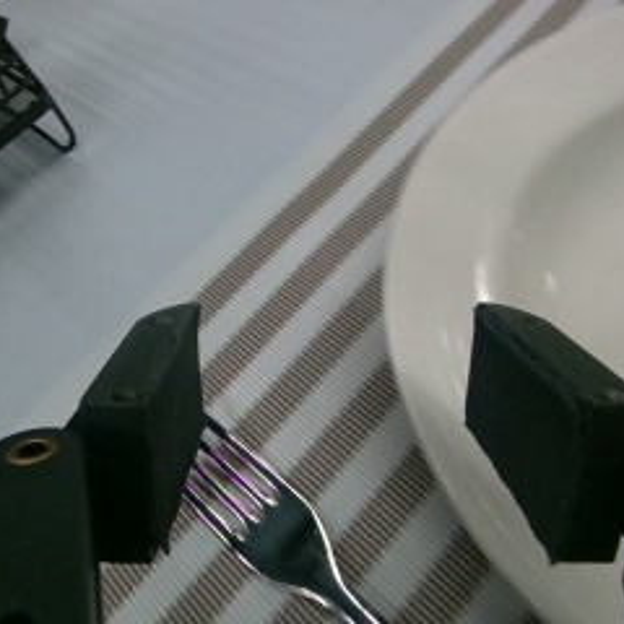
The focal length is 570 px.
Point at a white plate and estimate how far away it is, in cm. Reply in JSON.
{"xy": [622, 201], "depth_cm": 17.2}
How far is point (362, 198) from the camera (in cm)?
20.7
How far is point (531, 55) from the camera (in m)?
0.177
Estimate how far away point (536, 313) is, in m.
0.158
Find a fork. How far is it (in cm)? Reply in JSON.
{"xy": [258, 513], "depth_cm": 15.9}
